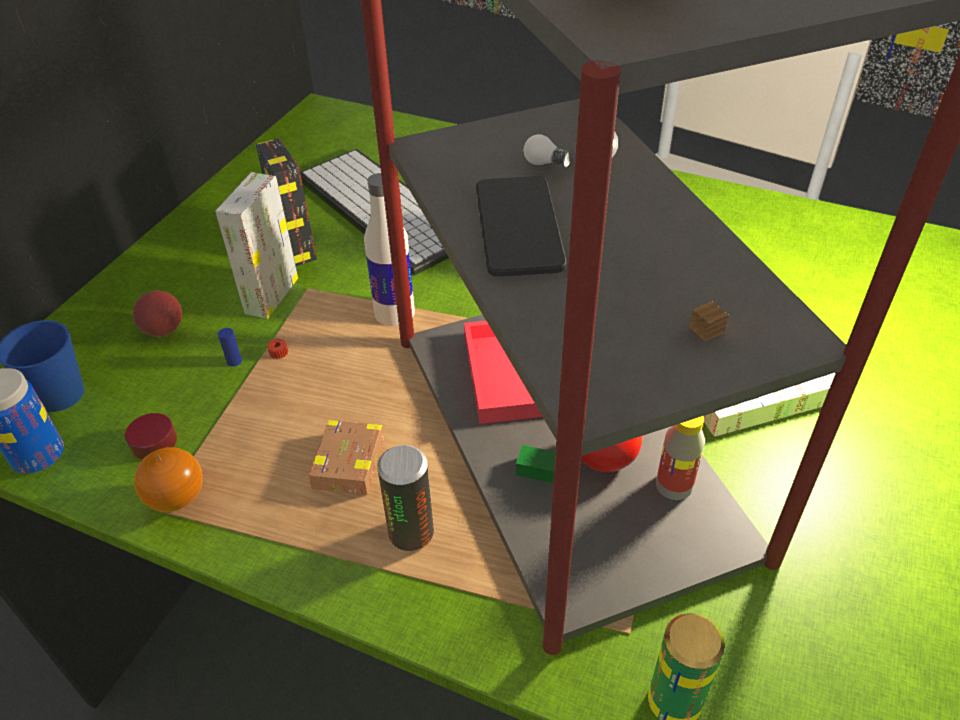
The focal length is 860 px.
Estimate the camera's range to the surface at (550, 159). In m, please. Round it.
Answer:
0.94
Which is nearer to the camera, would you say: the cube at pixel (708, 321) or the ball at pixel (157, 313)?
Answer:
cube
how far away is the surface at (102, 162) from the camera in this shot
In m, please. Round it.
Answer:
1.31
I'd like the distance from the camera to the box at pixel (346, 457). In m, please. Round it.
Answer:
1.05
